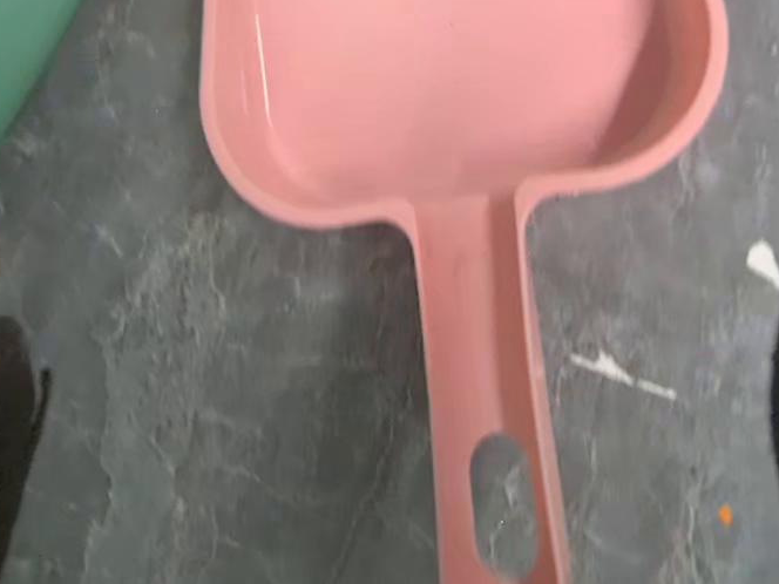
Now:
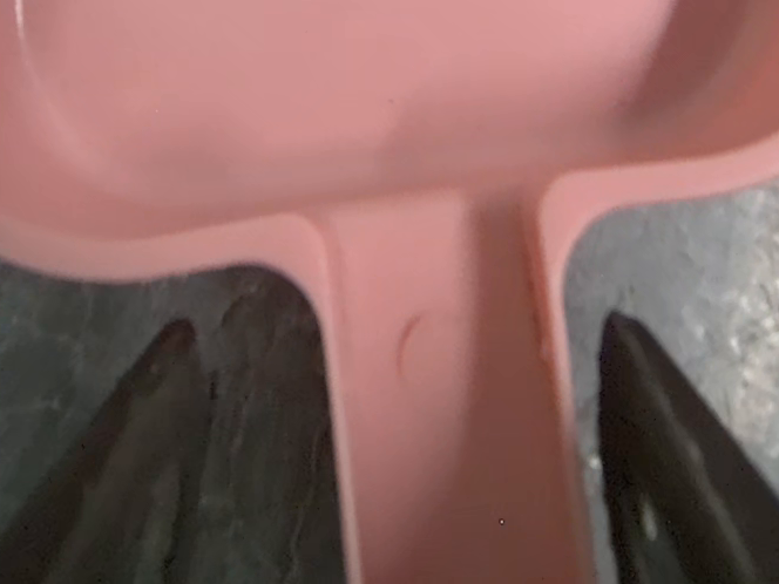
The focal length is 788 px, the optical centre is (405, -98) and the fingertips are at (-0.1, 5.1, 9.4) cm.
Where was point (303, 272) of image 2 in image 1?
[404, 223]
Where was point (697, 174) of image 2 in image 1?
[595, 178]
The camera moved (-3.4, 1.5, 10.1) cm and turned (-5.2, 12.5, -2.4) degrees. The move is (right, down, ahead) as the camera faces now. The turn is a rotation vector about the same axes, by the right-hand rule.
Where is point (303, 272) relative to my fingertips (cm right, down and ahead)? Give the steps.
Same point in image 1: (404, 223)
Lens distortion: small, but non-square pixels can throw off triangulation
Estimated depth ≈ 8.6 cm
Right of the camera ≈ -1.1 cm
Down from the camera ≈ 3.8 cm
From the fingertips = (right, down, depth) - fingertips = (-1.1, 3.8, 8.6) - (-0.1, 5.1, 9.4) = (-1.0, -1.3, -0.8) cm
Would the fingertips close on that exact spot? maybe
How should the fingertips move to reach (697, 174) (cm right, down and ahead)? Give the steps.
Same point in image 1: (595, 178)
Lens distortion: small
Corrected for the turn = (595, 178) rotated by (5.2, -12.5, 2.4) degrees = (407, 98)
Shift in x = 407 - 697 = -290 px
Pixels from centre = 407 - 405 = 2 px
Depth = (focal length · move right - pixels from centre · move ahead) / shift = (788 · (-3.4) - 2 · 10.1) / (-290) = (-2679.2 - 20.2) / (-290) = -2699.4 / (-290) = 9.3 cm
Right of the camera ≈ 3.5 cm
Down from the camera ≈ 3.0 cm
From the fingertips = (right, down, depth) - fingertips = (3.5, 3.0, 9.3) - (-0.1, 5.1, 9.4) = (3.6, -2.1, -0.1) cm
Would the fingertips close on that exact spot? no
